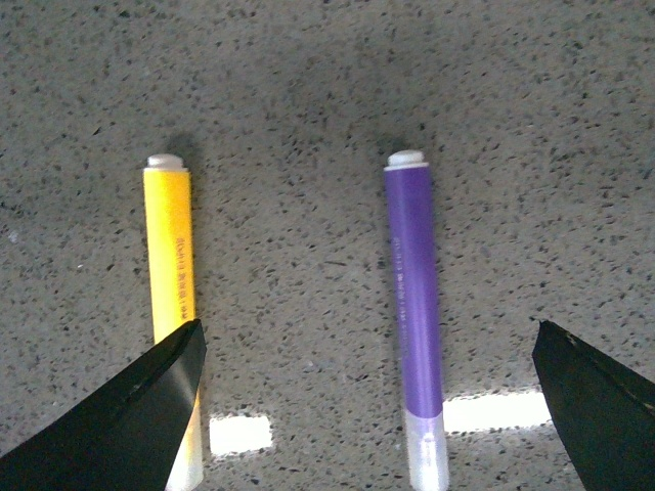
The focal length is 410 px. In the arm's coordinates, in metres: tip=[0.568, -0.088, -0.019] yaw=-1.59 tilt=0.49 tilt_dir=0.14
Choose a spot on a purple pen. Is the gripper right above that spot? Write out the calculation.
Purple pen: pixel (413, 306)
Spot straight below the gripper: (360, 302)
Gap right in the picture ≈ 0.019 m
Gap up in the picture ≈ 0.001 m
Picture right, in the arm's axes = (cos(yaw), sin(yaw)) = (cos(-1.59), sin(-1.59)) = (-0.019, -1.000)
Picture up, in the arm's axes = (-sin(yaw), cos(yaw)) = (1.000, -0.019)
Move = gap right × picture right + gap up × picture up = 0.019 × (-0.019, -1.000) + 0.001 × (1.000, -0.019) = (0.001, -0.019) m
New position = tip + move = (0.568, -0.088) + (0.001, -0.019) = (0.569, -0.107) m
Length of the move = √(0.001² + (-0.019)²) = 0.019 m
Lined up (within 0.02 m)? 0.019 < 0.02, so yes
